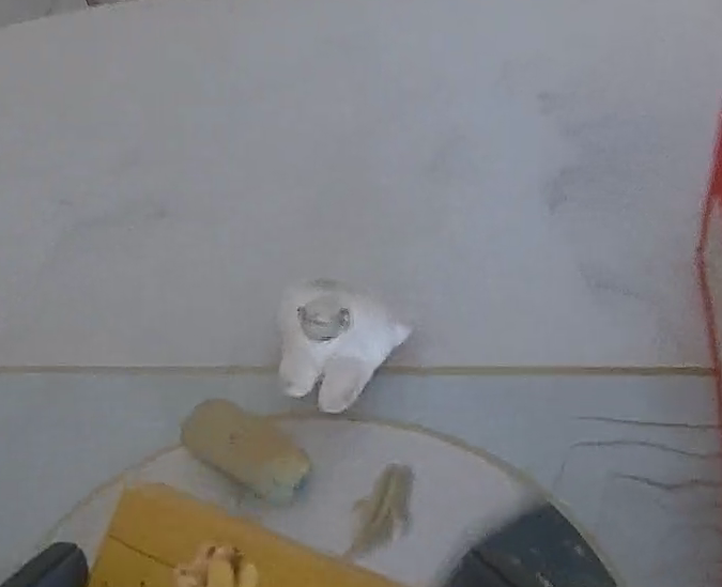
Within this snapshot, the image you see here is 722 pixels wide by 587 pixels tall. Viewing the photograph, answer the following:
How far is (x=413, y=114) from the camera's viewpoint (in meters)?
0.398

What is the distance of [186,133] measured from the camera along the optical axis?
1.372 feet

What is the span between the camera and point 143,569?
0.397 feet

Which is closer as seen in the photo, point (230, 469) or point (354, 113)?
point (230, 469)

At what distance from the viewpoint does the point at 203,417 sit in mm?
289

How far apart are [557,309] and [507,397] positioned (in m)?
0.045

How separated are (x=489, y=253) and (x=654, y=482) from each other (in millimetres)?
120

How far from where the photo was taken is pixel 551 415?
28.5 centimetres

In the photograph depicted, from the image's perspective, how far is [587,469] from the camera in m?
0.270

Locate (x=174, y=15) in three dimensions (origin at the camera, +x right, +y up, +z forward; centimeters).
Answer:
(-12.0, 18.8, 50.0)

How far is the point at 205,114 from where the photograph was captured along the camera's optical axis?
1.395 ft

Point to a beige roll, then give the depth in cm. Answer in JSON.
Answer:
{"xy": [244, 452], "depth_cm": 27.8}

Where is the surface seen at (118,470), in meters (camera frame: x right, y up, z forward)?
(-0.095, -0.069, 0.297)

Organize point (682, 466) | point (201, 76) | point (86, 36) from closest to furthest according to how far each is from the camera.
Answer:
point (682, 466), point (201, 76), point (86, 36)

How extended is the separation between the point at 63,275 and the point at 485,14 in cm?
27.8

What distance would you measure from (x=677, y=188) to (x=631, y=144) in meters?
0.034

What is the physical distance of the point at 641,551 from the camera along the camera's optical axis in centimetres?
24.8

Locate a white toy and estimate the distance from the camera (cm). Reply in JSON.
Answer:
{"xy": [335, 340], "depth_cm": 28.8}
